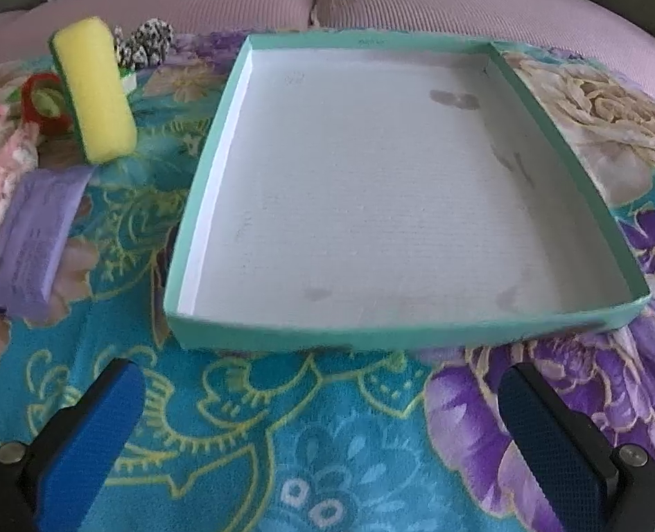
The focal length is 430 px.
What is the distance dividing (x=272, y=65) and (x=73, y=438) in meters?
0.358

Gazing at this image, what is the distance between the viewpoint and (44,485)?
0.058 meters

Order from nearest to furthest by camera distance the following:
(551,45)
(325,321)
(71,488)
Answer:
(71,488)
(325,321)
(551,45)

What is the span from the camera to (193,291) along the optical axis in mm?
203

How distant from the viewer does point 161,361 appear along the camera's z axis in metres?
0.184

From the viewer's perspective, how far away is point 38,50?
469 millimetres

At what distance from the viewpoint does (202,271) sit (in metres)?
0.213

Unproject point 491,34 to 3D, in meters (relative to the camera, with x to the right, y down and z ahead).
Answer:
(0.228, -0.312, 0.491)

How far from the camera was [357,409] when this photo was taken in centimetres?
17.1

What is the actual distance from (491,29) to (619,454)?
1.952ft

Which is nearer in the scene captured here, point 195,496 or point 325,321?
point 195,496

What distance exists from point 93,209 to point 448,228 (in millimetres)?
220

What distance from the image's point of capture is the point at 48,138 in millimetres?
298

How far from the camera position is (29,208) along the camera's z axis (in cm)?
21.6

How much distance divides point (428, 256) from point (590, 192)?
0.115m

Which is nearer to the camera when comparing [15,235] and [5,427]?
[5,427]

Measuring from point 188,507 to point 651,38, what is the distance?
1.006 m

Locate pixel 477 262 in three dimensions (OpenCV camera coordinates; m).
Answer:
(0.080, -0.001, 0.219)

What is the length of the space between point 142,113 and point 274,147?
0.133m

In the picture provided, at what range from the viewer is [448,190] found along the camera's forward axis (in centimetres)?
25.5

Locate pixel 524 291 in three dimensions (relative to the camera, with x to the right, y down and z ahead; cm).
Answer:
(10.4, 1.4, 20.8)

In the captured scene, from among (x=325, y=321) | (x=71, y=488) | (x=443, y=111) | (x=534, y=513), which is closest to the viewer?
(x=71, y=488)

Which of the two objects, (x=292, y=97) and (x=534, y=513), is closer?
(x=534, y=513)
